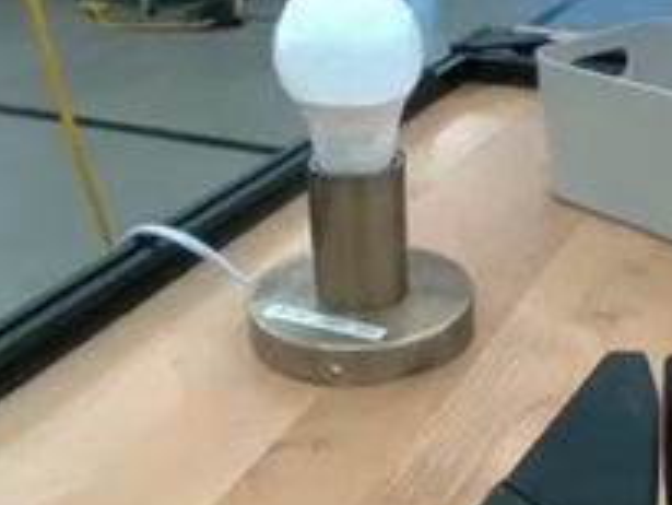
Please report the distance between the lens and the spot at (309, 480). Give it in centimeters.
~39.1 centimeters.

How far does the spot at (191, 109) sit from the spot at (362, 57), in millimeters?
~2945 millimeters.

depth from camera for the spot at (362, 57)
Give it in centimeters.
~40.9 centimeters.

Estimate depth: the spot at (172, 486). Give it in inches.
~15.5 inches.

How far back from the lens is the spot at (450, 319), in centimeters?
~45.2 centimeters.

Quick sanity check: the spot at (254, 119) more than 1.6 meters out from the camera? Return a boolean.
True

